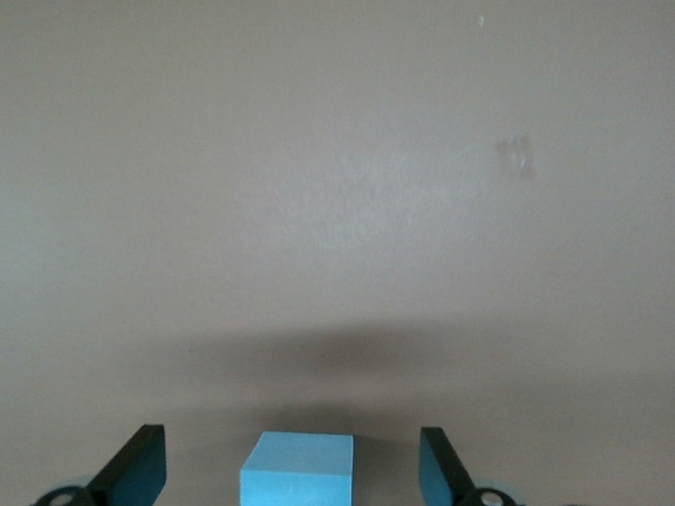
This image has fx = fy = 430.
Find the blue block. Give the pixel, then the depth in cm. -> (x=295, y=486), 22.7cm
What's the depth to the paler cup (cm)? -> no paler cup in this image
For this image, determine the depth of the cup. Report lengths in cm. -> not in this picture
